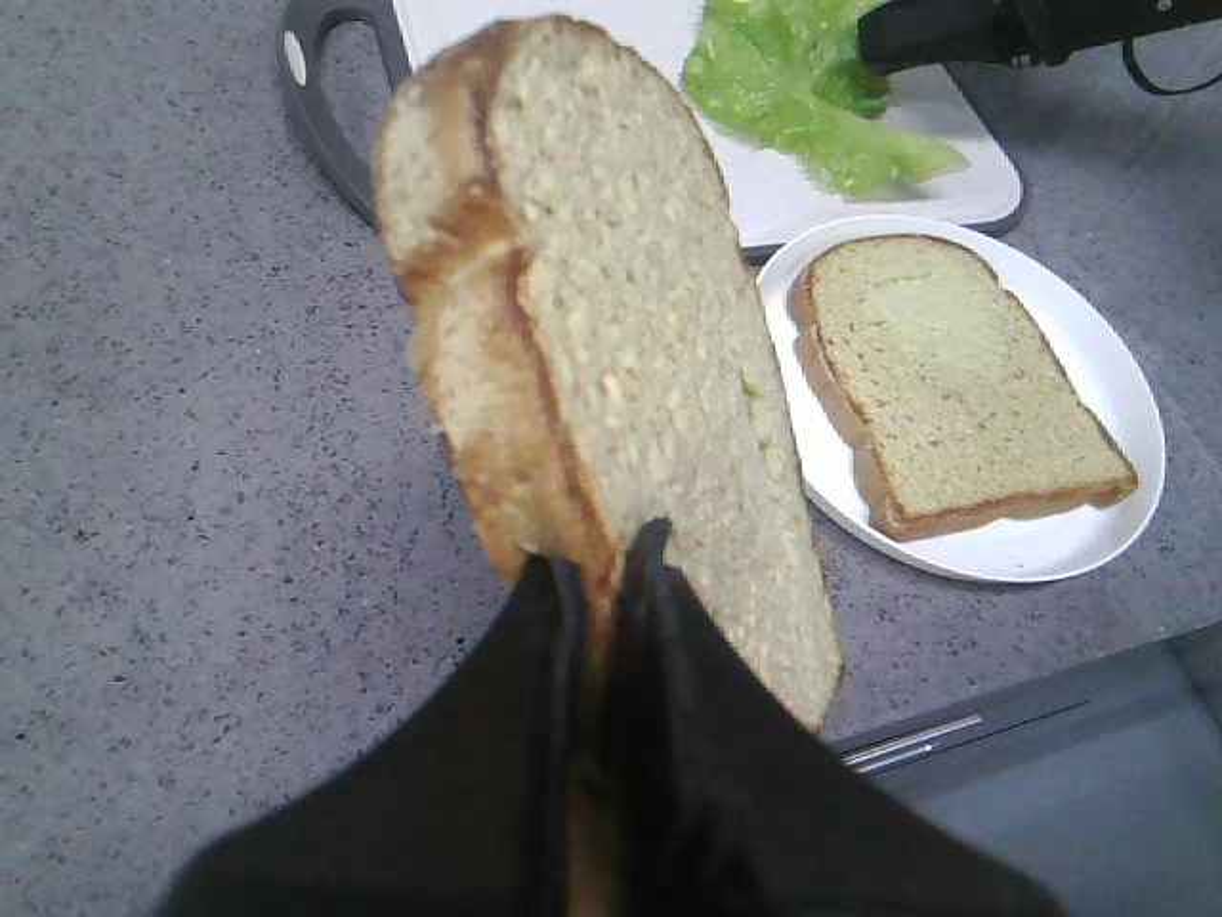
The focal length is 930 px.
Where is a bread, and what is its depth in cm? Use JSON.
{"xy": [961, 415], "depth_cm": 37.8}
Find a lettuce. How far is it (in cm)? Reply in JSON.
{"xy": [774, 67], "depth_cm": 48.7}
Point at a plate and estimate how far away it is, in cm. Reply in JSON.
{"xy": [1058, 545], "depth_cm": 37.1}
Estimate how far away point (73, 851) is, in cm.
26.1
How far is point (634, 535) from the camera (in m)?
0.124
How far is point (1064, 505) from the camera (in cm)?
37.8
